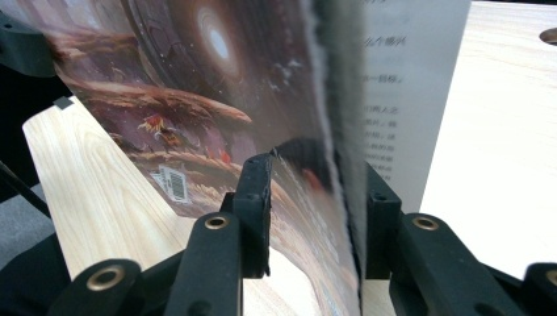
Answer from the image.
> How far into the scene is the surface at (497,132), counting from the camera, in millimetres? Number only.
244
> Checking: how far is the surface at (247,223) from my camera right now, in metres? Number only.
0.076
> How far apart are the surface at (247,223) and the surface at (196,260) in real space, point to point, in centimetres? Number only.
2.0
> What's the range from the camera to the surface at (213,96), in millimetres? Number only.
128
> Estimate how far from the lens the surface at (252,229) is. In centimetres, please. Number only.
7.6
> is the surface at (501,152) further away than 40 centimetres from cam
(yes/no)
No
